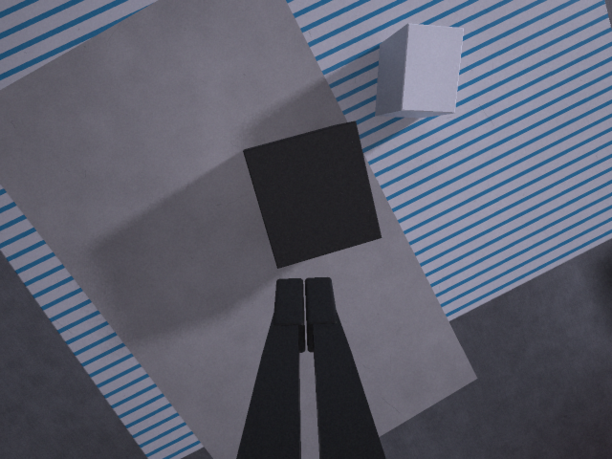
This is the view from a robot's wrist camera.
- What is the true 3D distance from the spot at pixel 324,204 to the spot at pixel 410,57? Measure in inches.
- ~4.7 inches.
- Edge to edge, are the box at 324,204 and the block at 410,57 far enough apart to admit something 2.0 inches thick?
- Nope.
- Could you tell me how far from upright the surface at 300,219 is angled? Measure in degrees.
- ~90°.
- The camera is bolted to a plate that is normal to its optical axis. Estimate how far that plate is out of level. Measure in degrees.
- ~15°.
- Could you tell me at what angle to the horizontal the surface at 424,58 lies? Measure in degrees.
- ~0°.
